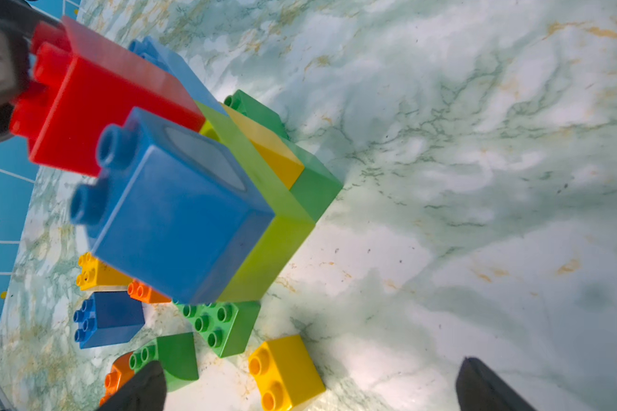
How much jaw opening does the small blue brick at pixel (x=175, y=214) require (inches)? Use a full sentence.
In reality, the small blue brick at pixel (x=175, y=214) is 1.6 inches wide.
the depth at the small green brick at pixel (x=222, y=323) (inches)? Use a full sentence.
Looking through the camera, the small green brick at pixel (x=222, y=323) is about 7.4 inches away.
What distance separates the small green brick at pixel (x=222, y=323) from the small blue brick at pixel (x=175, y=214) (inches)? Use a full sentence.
The distance from the small green brick at pixel (x=222, y=323) to the small blue brick at pixel (x=175, y=214) is 5.4 inches.
